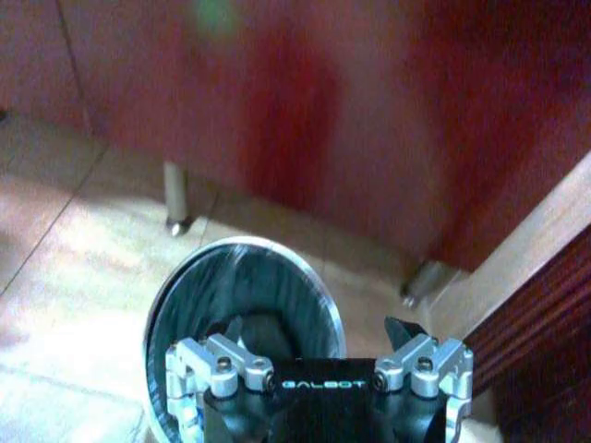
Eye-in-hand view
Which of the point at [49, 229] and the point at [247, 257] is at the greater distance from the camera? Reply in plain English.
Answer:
Between the point at [49, 229] and the point at [247, 257], the greater distance from the camera belongs to the point at [49, 229].
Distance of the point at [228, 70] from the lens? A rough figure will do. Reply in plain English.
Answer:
The point at [228, 70] appears at a camera distance of 43 cm.
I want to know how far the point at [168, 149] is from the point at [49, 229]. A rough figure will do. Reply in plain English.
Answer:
Between the point at [168, 149] and the point at [49, 229], the distance is 34 cm.
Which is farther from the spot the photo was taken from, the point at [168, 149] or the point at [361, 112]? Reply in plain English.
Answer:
Between the point at [361, 112] and the point at [168, 149], the one that lies farther from the camera is the point at [168, 149].
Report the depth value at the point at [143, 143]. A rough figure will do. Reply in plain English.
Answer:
The distance from the camera to the point at [143, 143] is 52 cm.
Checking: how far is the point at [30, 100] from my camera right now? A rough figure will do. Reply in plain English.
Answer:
The z-distance from the camera to the point at [30, 100] is 49 cm.
